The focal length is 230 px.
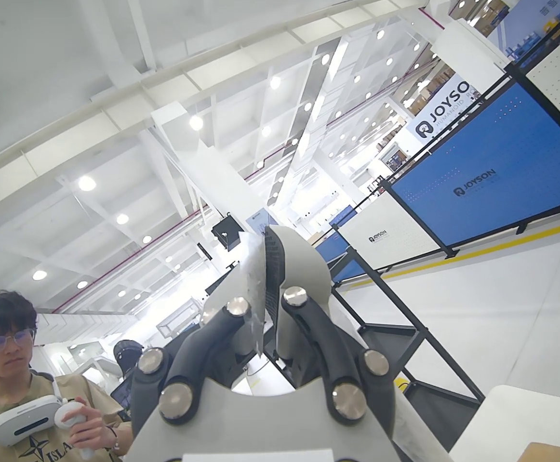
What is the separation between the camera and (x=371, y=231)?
10.103 feet

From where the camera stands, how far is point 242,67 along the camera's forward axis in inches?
88.13

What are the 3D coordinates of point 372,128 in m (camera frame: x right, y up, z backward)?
(2.108, 2.305, -5.313)

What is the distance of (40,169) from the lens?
62.45 inches

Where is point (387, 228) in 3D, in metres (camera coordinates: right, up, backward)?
(1.289, 0.002, -2.841)

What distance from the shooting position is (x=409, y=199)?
2.436 m

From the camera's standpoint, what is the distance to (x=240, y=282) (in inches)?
3.81

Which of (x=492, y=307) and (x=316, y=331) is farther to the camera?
(x=492, y=307)

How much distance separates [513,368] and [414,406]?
0.602 metres

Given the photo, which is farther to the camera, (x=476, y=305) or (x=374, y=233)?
(x=374, y=233)

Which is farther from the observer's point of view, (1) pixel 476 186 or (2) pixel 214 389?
(1) pixel 476 186

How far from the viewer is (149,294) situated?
5111mm

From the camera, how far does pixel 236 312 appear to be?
7.8 centimetres

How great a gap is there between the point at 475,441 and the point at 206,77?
2.773m

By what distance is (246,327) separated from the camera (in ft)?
0.262

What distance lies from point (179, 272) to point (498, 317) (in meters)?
5.346

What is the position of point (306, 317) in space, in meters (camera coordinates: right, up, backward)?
(0.008, -0.030, -0.078)

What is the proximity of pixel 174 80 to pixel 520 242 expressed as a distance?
10.581 feet

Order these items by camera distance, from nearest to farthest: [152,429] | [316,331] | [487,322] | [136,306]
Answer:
[152,429]
[316,331]
[487,322]
[136,306]

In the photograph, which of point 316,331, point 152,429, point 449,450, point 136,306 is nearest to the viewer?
point 152,429

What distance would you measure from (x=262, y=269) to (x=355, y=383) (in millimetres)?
57

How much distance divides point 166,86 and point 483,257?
125.01 inches

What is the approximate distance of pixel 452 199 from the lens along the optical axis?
81.83 inches
